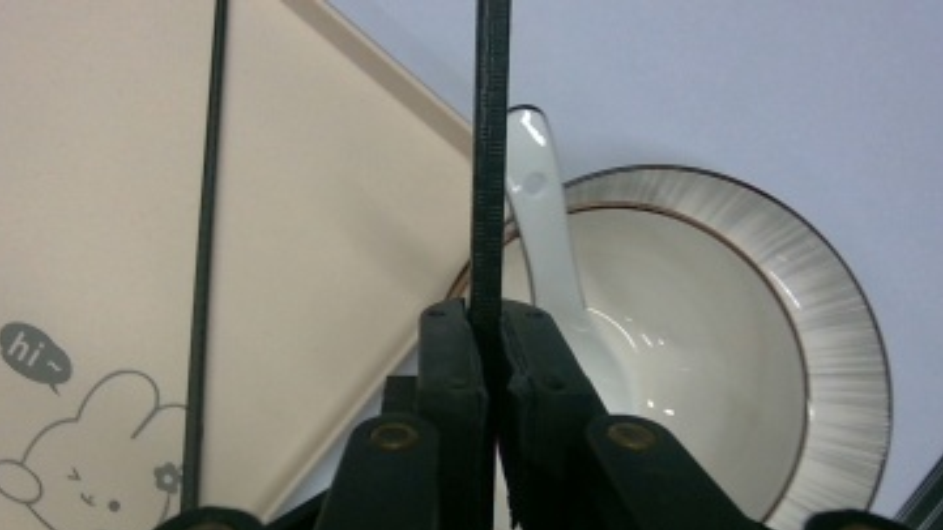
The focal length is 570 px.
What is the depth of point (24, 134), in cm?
22.4
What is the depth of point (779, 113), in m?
0.245
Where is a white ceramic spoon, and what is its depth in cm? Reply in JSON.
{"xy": [536, 189], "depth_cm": 15.8}
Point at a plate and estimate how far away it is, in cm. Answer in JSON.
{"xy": [724, 293], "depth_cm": 18.3}
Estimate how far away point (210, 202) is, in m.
0.228
